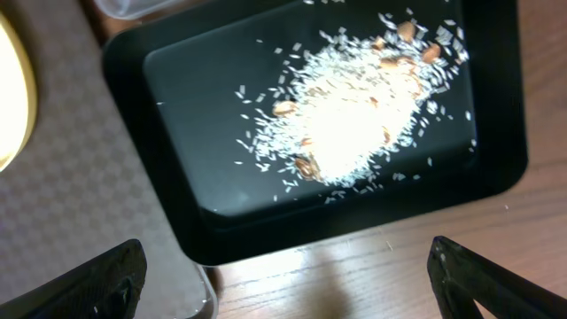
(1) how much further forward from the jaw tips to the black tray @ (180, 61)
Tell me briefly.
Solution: That'd be 16.8 cm.
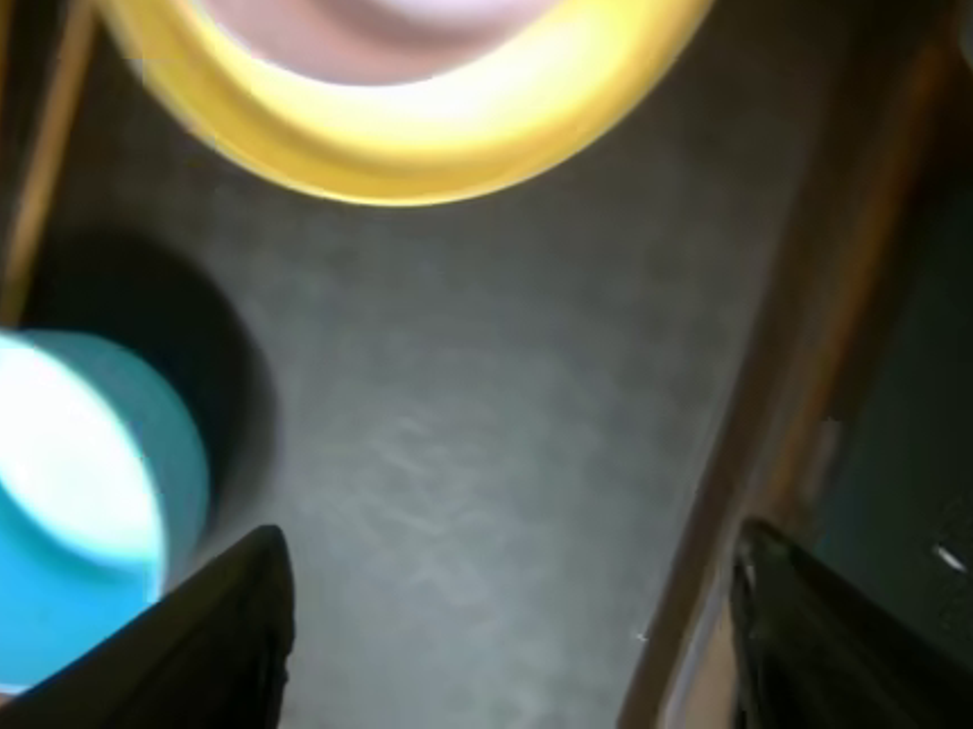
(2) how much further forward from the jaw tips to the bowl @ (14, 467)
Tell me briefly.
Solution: That'd be 15.1 cm.
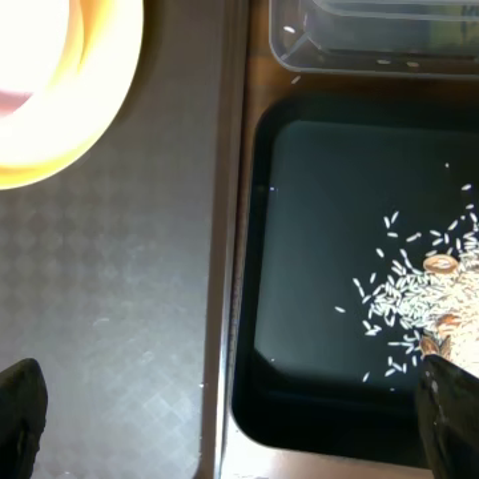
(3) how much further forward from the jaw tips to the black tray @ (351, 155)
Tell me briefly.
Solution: That'd be 16.9 cm.
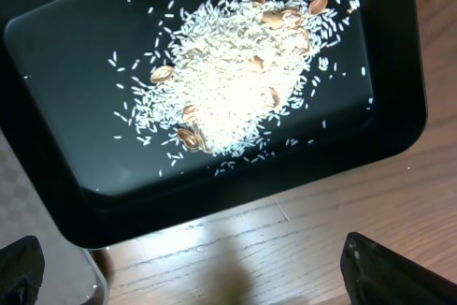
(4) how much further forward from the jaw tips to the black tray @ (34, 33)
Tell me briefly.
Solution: That'd be 16.2 cm.
